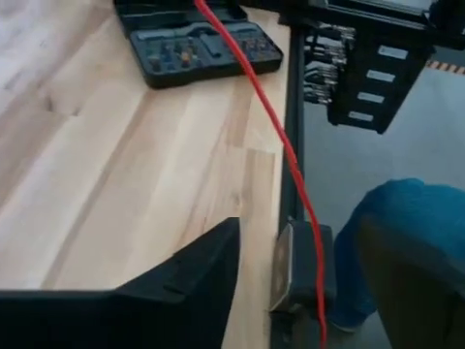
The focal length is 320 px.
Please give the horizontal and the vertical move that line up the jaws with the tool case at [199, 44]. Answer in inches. The offset is 4 inches to the left and 3 inches up.
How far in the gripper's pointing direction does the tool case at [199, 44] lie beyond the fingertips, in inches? 11 inches forward.
